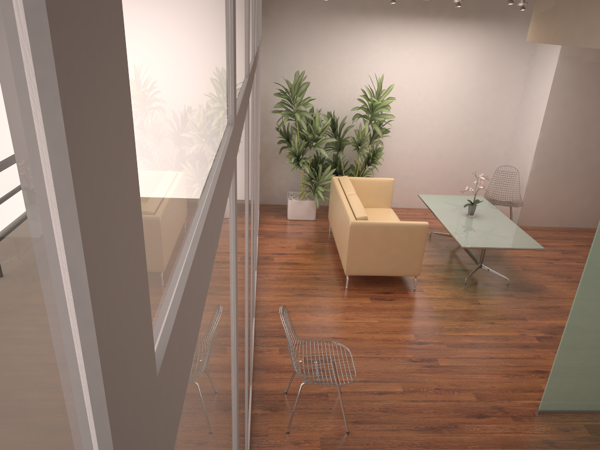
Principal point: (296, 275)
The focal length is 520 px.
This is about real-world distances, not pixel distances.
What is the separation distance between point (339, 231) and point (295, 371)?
2902mm

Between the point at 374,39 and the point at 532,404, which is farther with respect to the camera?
the point at 374,39

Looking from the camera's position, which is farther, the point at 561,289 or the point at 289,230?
the point at 289,230

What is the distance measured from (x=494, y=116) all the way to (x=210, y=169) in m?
8.14

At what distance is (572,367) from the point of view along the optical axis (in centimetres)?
390

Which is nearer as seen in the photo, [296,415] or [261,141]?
[296,415]

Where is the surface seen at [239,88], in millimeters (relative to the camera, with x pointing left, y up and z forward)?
(168, 558, 1544)

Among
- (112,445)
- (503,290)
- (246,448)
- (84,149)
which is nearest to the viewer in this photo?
(84,149)

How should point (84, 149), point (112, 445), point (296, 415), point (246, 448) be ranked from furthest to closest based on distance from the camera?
1. point (296, 415)
2. point (246, 448)
3. point (112, 445)
4. point (84, 149)

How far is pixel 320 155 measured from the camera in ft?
26.3

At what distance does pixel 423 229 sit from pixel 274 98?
339cm

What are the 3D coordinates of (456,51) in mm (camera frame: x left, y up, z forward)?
(-2307, 3228, 7455)

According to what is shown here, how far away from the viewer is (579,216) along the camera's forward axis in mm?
7931

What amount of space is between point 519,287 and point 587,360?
2267 millimetres

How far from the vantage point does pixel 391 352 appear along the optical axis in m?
4.76

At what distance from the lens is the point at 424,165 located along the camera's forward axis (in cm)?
818

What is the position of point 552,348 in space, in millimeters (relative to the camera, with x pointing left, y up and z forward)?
(-2445, -702, 4929)

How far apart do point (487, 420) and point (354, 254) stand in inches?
90.6

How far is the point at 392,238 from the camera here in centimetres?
560

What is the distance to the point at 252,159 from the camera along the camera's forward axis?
3199 mm

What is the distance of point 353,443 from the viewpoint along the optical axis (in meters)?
3.71

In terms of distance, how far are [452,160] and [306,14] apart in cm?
311

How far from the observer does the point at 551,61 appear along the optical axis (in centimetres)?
706
